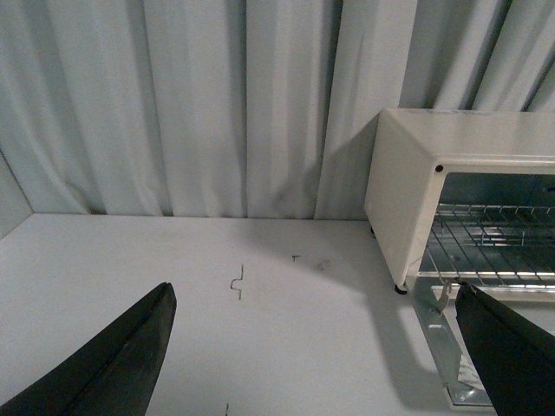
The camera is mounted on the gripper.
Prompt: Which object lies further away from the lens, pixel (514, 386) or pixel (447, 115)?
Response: pixel (447, 115)

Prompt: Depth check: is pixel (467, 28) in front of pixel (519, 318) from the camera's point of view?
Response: No.

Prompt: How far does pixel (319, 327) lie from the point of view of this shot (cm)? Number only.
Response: 41.4

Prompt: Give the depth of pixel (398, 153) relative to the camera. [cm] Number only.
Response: 43.6

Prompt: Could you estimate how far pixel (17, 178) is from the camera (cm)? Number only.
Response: 57.8

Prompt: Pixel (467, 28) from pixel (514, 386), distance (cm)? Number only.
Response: 50.8

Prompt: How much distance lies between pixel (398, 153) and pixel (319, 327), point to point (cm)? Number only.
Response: 23.6

